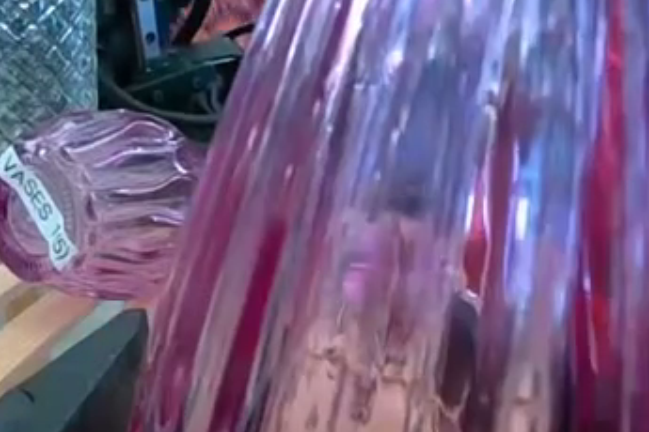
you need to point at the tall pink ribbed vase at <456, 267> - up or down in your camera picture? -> Up, as the camera sees it.
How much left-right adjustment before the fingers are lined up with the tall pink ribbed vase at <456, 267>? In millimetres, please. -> Just about 6 millimeters right.
